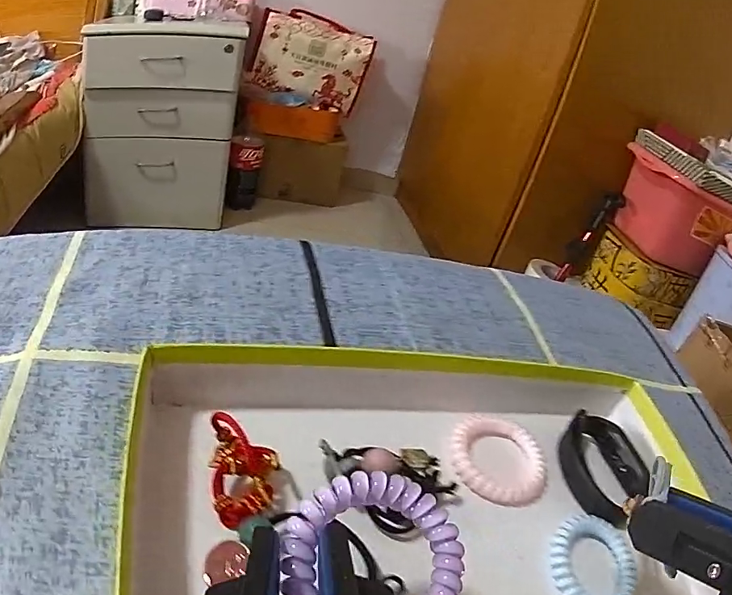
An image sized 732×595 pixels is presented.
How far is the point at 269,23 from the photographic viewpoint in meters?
1.303

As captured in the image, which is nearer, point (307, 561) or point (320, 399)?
point (307, 561)

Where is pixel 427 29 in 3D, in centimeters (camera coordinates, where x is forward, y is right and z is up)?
(153.2, 23.5, 93.5)

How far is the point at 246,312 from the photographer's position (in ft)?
0.876

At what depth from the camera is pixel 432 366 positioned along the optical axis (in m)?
0.230

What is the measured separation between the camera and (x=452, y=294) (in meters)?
0.338

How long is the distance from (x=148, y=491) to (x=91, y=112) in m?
1.179

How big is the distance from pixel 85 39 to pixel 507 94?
97.6 centimetres

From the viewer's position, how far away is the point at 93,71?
38.14 inches

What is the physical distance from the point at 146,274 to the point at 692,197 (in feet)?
3.328

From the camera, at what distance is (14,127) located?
2.540ft

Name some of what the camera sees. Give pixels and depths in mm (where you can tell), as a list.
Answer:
- red knot charm (240, 470): 168 mm
- wooden wardrobe (585, 59): 867 mm
- pink coil tie (497, 459)
- purple coil hair tie (412, 503)
- black wristband (602, 466): 245 mm
- light-blue coil tie (594, 568)

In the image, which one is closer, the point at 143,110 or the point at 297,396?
the point at 297,396

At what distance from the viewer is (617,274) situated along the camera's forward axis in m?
1.019

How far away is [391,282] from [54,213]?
1237mm

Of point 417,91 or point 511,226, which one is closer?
point 511,226

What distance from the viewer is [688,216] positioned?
2.888 feet

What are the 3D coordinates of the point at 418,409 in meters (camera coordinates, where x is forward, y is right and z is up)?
(0.238, 0.026, -0.054)
